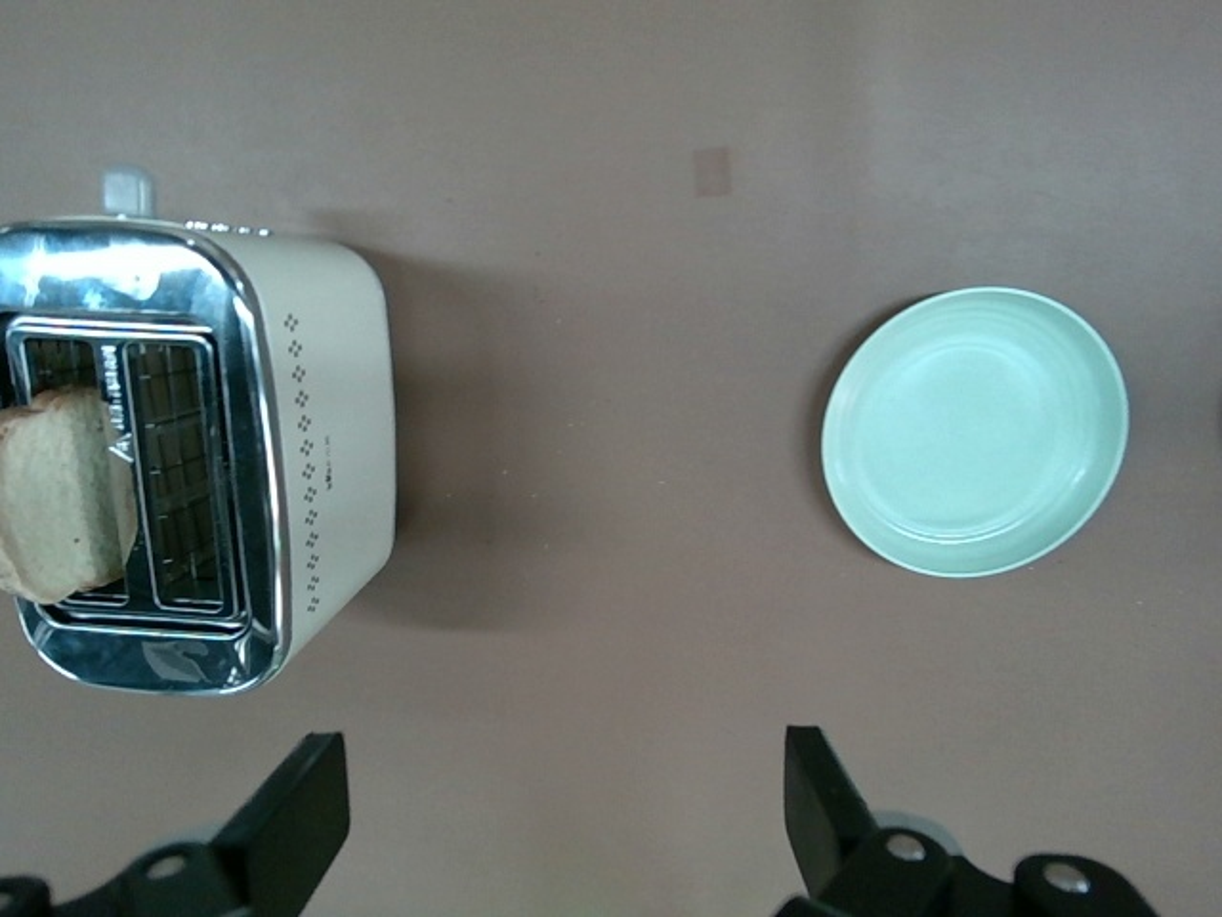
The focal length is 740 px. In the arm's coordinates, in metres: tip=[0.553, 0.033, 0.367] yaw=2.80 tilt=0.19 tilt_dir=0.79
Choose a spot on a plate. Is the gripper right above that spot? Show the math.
Plate: pixel (978, 415)
Going straight down, the gripper lands at: (646, 415)
Gap right in the image: about 0.227 m
Gap up in the image: about 0.001 m
Image right, in the arm's axes = (cos(yaw), sin(yaw)) = (cos(2.80), sin(2.80)) = (-0.942, 0.335)
Image up, in the arm's axes = (-sin(yaw), cos(yaw)) = (-0.335, -0.942)
Move = gap right * image right + gap up * image up = 0.227 * (-0.942, 0.335) + 0.001 * (-0.335, -0.942) = (-0.214, 0.075) m
Target = tip + move = (0.553, 0.033) + (-0.214, 0.075) = (0.339, 0.108) m
Length of the move = sqrt((-0.214)^2 + 0.075^2) = 0.227 m
Lined up (within 0.02 m)? 0.227 >= 0.02, so no
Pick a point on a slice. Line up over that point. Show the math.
Slice: pixel (65, 491)
Going straight down, the gripper lands at: (646, 415)
Gap right in the image: about -0.280 m
Gap up in the image: about 0.001 m
Image right, in the arm's axes = (cos(yaw), sin(yaw)) = (cos(2.80), sin(2.80)) = (-0.942, 0.335)
Image up, in the arm's axes = (-sin(yaw), cos(yaw)) = (-0.335, -0.942)
Move = gap right * image right + gap up * image up = -0.280 * (-0.942, 0.335) + 0.001 * (-0.335, -0.942) = (0.263, -0.095) m
Target = tip + move = (0.553, 0.033) + (0.263, -0.095) = (0.816, -0.062) m
Length of the move = sqrt(0.263^2 + (-0.095)^2) = 0.280 m
Lined up before the move (within 0.02 m)? 0.280 >= 0.02, so no
